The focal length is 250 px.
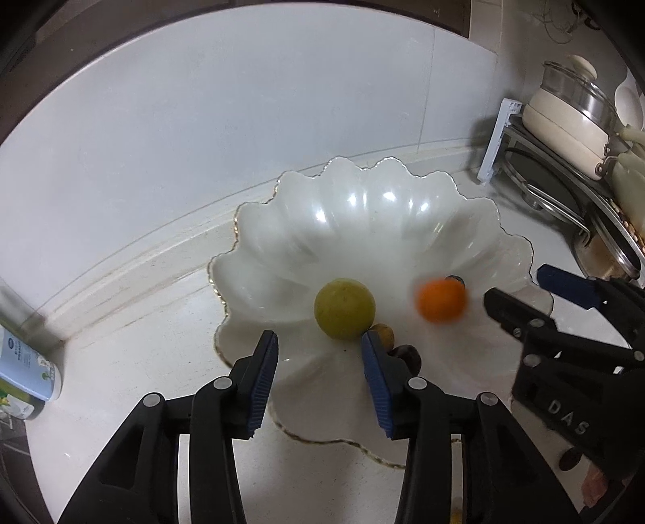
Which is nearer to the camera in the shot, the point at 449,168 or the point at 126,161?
the point at 126,161

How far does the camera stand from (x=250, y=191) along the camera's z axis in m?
0.24

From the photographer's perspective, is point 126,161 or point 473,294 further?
point 473,294

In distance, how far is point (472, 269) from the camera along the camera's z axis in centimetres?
22.3

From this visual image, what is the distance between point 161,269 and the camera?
0.23 m

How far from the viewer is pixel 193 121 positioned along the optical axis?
0.16 meters

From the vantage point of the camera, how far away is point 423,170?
0.33 metres

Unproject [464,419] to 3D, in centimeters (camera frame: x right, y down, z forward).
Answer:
(4.8, 4.8, 6.1)

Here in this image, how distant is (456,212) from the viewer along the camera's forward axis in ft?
0.78

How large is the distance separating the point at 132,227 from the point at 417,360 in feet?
0.94

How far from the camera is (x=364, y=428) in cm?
12.8

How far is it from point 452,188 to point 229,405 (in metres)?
0.28

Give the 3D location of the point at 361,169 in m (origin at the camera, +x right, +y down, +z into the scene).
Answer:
(0.047, -0.118, 0.259)

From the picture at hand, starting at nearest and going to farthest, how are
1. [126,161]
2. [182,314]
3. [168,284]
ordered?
[126,161], [182,314], [168,284]

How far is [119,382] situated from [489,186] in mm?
617

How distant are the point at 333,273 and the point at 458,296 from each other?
0.396 ft

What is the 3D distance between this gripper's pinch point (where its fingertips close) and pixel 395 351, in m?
0.07

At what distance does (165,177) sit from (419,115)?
0.32 metres

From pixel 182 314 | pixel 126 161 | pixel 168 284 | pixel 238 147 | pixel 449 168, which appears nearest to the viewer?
pixel 126 161

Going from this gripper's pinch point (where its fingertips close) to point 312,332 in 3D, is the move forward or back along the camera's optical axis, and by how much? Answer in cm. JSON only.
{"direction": "forward", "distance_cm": 7.2}

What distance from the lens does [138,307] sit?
232 mm

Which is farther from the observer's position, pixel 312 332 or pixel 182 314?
pixel 182 314

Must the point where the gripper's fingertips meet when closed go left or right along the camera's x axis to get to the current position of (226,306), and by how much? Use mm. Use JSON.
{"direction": "left", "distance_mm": 65}

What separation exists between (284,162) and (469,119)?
1.101 ft

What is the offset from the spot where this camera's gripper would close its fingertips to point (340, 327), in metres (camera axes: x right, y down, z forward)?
(0.016, 0.005, 0.047)

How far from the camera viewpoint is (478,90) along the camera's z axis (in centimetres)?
26.0

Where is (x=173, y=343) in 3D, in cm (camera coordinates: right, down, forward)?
(-14.5, 6.9, 20.9)
